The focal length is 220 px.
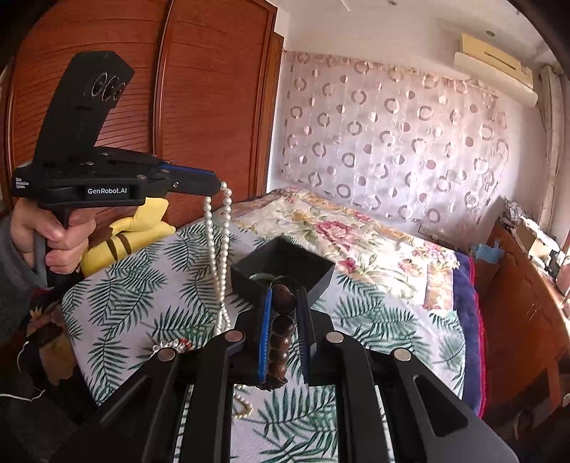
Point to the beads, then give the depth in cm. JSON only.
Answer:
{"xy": [281, 331], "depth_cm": 11.7}

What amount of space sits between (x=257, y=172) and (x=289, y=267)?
122.2 centimetres

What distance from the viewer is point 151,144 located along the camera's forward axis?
79.0cm

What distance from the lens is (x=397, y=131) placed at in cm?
160.4

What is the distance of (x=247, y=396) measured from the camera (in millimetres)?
214

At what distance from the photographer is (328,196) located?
7.371 feet

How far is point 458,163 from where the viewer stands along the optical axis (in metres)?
1.385

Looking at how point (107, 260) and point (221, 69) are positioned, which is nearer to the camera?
point (107, 260)

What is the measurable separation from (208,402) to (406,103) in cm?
218.0

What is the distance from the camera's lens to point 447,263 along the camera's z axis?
1023 mm

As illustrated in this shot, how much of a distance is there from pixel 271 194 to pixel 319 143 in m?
0.969

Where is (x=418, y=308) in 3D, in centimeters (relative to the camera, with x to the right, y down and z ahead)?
(26.5, 13.3, 35.8)

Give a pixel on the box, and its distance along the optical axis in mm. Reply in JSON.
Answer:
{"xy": [285, 263], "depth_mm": 426}

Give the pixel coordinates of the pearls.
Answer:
[224,251]

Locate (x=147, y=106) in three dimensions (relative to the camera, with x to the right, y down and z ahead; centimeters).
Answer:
(-59.0, -58.1, 67.9)

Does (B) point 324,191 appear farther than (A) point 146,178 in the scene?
Yes

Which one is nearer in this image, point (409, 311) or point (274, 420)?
point (274, 420)

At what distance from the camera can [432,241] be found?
178.2cm

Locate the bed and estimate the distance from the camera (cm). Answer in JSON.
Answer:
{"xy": [374, 306], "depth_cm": 36.3}

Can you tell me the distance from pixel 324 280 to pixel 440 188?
1.906 m

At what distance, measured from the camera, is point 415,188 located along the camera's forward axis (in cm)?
172.7
